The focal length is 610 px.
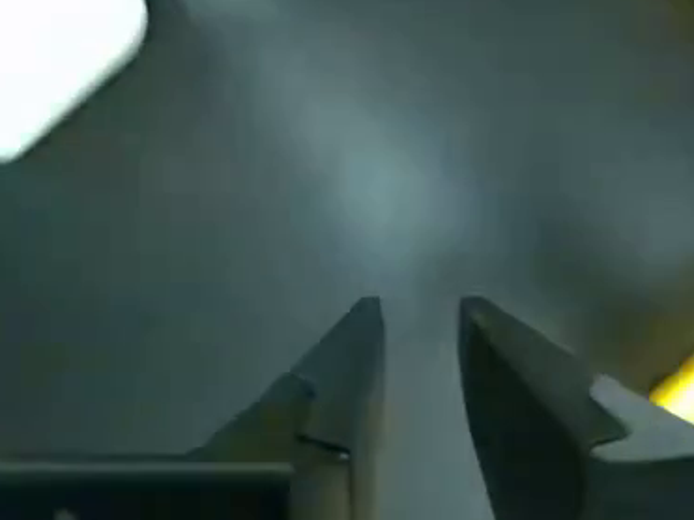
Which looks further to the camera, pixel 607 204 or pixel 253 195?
pixel 253 195

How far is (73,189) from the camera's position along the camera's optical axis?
32.0 centimetres

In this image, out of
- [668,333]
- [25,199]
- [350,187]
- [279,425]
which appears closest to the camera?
[279,425]

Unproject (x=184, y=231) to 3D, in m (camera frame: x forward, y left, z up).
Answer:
(0.301, 0.079, 0.014)

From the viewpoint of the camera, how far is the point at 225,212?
294 millimetres

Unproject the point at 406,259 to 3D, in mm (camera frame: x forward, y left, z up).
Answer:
(267, -27, 1)

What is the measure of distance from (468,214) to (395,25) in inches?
3.55

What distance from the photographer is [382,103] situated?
26.9 cm

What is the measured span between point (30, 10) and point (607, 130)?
226 mm

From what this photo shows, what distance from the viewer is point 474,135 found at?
0.842 ft

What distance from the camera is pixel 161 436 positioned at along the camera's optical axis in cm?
30.8

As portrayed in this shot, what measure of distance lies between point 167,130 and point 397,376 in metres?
0.163

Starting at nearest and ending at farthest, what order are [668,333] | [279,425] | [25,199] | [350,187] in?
1. [279,425]
2. [668,333]
3. [350,187]
4. [25,199]

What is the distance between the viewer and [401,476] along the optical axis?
10.65 inches

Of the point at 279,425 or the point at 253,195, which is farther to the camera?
the point at 253,195

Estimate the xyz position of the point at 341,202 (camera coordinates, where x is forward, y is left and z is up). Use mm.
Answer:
(276, 2, 26)

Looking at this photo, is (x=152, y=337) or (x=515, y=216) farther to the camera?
(x=152, y=337)

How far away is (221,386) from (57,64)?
160 mm

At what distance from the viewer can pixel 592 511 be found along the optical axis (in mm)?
61

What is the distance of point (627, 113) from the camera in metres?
0.238

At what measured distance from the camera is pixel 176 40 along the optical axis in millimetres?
300

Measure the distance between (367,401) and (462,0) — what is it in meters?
0.230

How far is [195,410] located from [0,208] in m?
0.154
